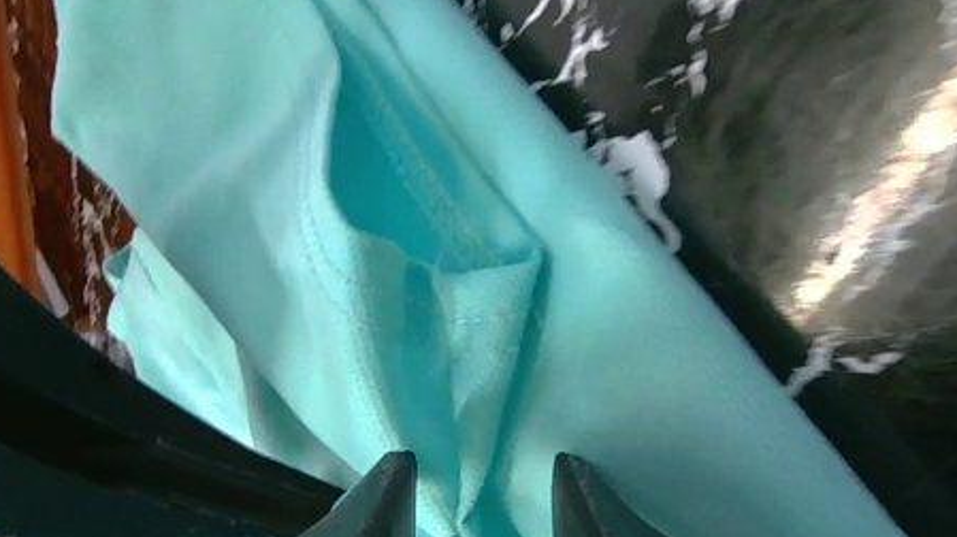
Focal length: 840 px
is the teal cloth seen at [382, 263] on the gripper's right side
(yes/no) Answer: No
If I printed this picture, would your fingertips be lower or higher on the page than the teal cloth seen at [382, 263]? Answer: Lower
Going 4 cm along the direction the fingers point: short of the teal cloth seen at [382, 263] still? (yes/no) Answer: No
